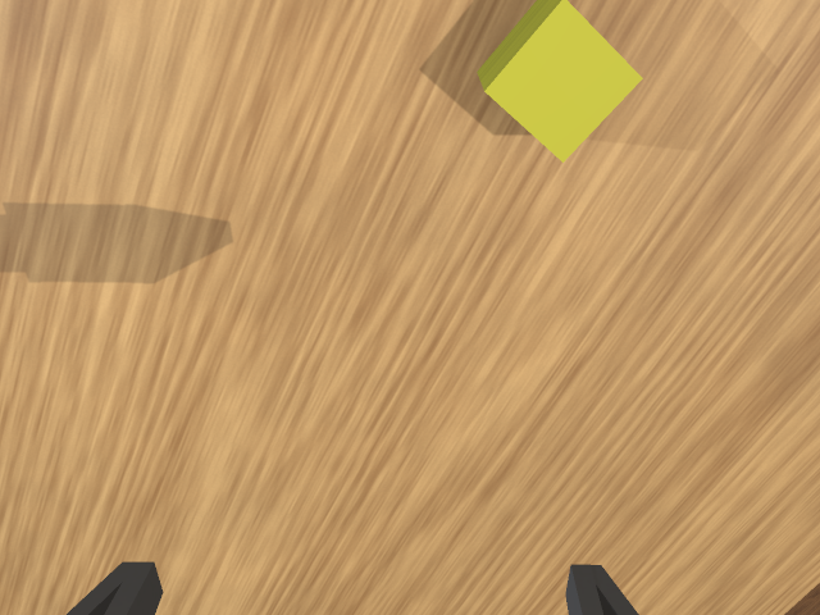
Euclidean distance to the cube from fingertips ... 0.14 metres
the surface at (36, 41) vertical offset from gripper line, tool frame ... up: 0.06 metres
Wrist camera up/down from the gripper's centerline toward the surface at (449, 26) ... up
the surface at (541, 454) lateral offset from the fingertips ... right: 0.05 metres
the surface at (449, 26) left/right of gripper ... right
required lateral move for the surface at (36, 41) ... left
gripper advance needed to reach the surface at (36, 41) ... 0.15 metres
end effector to the surface at (449, 26) axial ... 0.15 metres
